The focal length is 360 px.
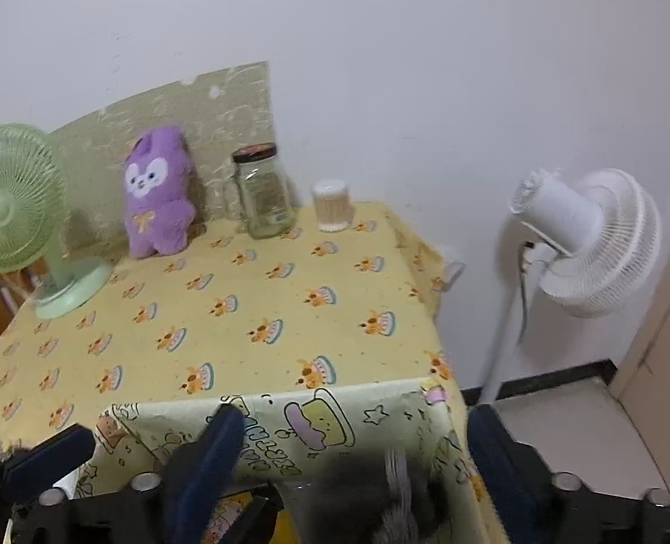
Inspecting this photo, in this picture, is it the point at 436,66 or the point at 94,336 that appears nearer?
the point at 94,336

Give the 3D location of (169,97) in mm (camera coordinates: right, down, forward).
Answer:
(-293, -318, 531)

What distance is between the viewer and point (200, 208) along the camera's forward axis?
64.5cm

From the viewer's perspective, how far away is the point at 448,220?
27.13 inches

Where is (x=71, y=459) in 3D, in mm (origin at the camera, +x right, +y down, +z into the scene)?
(-121, 78, 110)

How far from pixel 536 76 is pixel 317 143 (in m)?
0.443

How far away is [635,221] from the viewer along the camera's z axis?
0.404 m

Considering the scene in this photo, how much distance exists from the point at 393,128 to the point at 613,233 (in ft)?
1.363

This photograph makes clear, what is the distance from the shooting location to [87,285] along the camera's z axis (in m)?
0.495

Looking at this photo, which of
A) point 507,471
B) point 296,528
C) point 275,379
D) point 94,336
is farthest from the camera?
point 94,336

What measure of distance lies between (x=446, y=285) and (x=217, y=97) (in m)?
0.599

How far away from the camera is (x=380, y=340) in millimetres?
340

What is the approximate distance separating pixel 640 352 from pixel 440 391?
117.5cm

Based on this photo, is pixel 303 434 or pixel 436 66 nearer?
pixel 303 434

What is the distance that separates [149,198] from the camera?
20.50 inches

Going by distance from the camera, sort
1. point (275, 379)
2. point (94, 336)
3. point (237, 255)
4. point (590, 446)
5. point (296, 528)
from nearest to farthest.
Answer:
point (296, 528), point (275, 379), point (94, 336), point (237, 255), point (590, 446)

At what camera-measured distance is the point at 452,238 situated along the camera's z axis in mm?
711

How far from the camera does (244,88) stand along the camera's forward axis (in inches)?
21.28

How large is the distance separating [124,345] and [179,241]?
0.231m

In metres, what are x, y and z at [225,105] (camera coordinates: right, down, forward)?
(-0.191, -0.294, 0.552)

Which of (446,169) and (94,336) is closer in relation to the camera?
(94,336)

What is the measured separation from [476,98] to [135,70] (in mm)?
613

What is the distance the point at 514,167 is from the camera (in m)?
0.630
